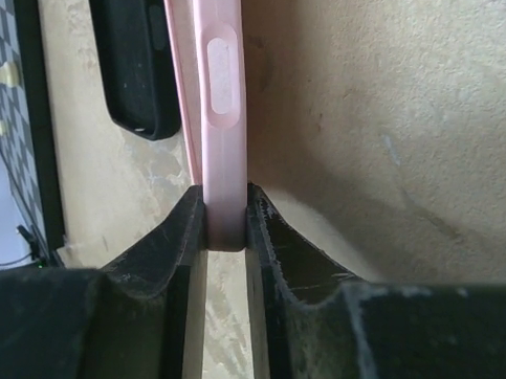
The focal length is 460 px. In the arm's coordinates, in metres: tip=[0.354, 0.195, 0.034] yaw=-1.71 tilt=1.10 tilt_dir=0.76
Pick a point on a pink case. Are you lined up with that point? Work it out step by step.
Pink case: at (223, 86)
Going straight down, the gripper lands at: (283, 204)
Offset right in the image ~ 0.019 m (measured parallel to the ground, though from here the point appears left of the landing spot)
Offset up in the image ~ 0.046 m
Image right, in the arm's axes = (cos(yaw), sin(yaw)) = (cos(-1.71), sin(-1.71)) = (-0.139, -0.990)
Image up, in the arm's axes = (-sin(yaw), cos(yaw)) = (0.990, -0.139)
Move = offset right * image right + offset up * image up = 0.019 * (-0.139, -0.990) + 0.046 * (0.990, -0.139) = (0.043, -0.025) m
Target = tip + move = (0.354, 0.195) + (0.043, -0.025) = (0.397, 0.170) m
Distance to move = sqrt(0.043**2 + (-0.025)**2) = 0.050 m
Lined up (within 0.02 m)? 0.050 >= 0.02, so no
